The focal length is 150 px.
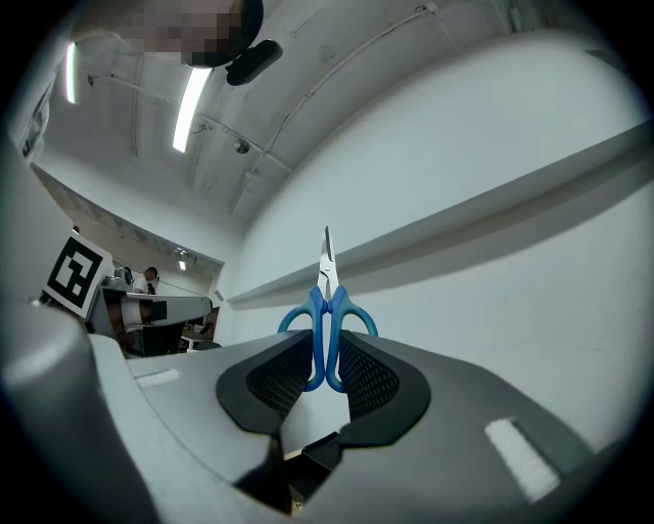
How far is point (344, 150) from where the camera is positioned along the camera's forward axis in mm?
1011

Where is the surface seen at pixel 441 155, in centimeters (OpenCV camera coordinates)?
(43.2, -38.8, 45.2)

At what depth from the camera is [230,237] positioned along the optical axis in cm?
237.2

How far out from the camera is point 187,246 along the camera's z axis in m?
1.81

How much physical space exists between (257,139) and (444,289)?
2.38m

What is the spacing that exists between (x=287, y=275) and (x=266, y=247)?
2.018ft

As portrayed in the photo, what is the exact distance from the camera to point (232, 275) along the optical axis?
2.18 m

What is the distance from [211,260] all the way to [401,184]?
2.72m

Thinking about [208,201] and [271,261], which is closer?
[271,261]

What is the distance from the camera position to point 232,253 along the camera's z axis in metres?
2.32

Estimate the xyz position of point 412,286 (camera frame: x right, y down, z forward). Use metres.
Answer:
(0.319, 0.116, 0.547)

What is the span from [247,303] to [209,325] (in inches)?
95.22

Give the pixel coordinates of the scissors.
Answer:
(328,320)

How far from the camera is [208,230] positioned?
2126 millimetres

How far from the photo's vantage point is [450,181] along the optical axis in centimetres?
40.5

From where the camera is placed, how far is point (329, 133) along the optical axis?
1.44 metres

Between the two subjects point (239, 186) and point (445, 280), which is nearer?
point (445, 280)

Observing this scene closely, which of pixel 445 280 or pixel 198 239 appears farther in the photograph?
pixel 198 239
